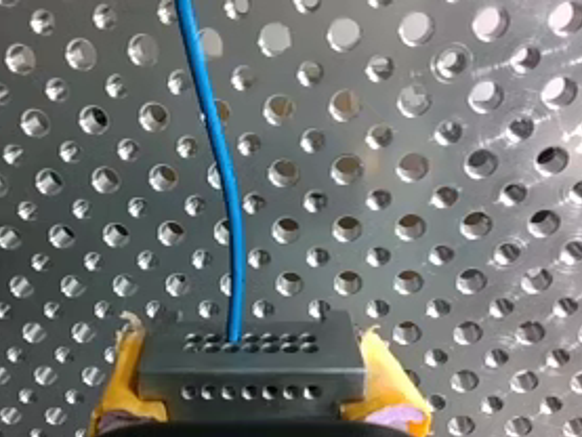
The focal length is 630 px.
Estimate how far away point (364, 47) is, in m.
0.185
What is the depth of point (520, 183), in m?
0.196
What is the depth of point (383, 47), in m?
0.184
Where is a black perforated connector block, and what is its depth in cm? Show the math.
Pixel: (282, 375)
Endpoints: (138, 372), (361, 364)
Size in pixels = sqrt((361 - 138)^2 + (372 - 364)^2) = 223 px
Real size ≈ 4.1 cm
Depth = focal length * real size / size in pixels = 630 * 4.1 / 223 = 11.6 cm
